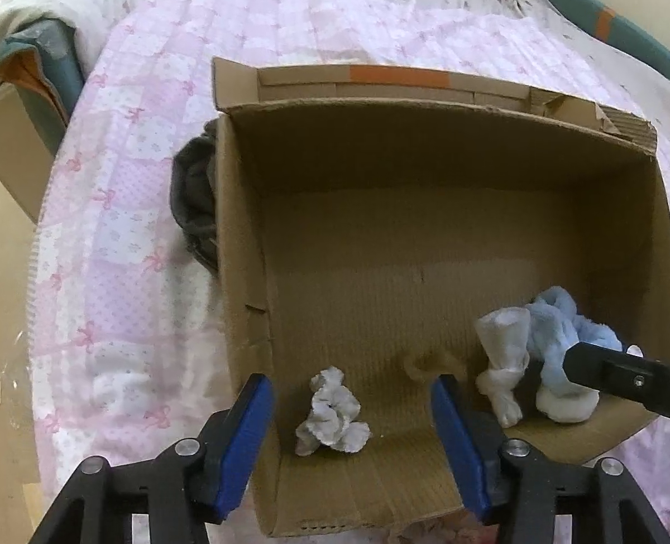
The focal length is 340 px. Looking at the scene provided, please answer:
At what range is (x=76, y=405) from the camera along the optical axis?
0.197 m

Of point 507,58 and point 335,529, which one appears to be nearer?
point 335,529

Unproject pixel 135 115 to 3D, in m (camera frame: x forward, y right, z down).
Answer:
(0.318, -0.230, -0.182)

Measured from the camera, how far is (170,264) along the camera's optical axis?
0.847 feet

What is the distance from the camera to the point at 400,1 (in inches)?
25.19

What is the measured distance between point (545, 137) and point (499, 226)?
3.71 inches

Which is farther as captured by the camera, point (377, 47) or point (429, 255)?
point (377, 47)

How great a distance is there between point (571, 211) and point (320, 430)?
0.891 feet

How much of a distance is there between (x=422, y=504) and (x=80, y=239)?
12.67 inches

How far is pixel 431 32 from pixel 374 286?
21.49 inches

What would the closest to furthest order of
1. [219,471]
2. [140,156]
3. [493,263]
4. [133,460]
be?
[219,471], [133,460], [493,263], [140,156]

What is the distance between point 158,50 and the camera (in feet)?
1.202

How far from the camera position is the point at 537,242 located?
243mm

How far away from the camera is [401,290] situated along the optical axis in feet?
0.753

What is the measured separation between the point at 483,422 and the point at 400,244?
6.38 inches

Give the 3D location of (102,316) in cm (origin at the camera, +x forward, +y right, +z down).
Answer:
(21.8, -17.8, 3.1)

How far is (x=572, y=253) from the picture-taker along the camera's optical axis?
245mm

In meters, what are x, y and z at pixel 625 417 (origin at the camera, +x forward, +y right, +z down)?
(0.150, 0.189, 0.093)

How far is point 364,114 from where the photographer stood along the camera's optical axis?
0.143 meters

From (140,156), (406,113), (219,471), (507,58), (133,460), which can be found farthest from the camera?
(507,58)

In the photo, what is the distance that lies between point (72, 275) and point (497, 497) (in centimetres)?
32.3

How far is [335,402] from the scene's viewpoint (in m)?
0.198

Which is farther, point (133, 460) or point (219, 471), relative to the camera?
point (133, 460)
